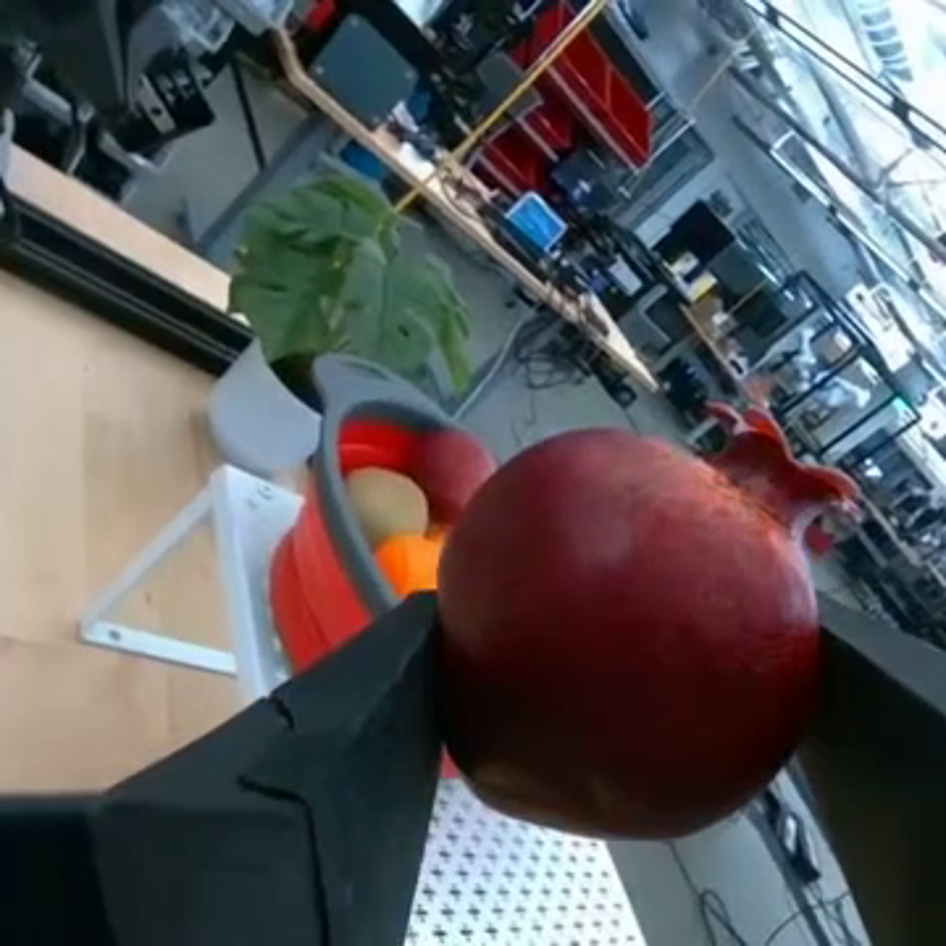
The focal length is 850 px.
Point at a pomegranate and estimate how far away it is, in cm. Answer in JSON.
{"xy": [631, 634], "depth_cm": 8.5}
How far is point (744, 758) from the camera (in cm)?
8.7
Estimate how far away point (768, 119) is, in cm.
596.3
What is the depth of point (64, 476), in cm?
52.1
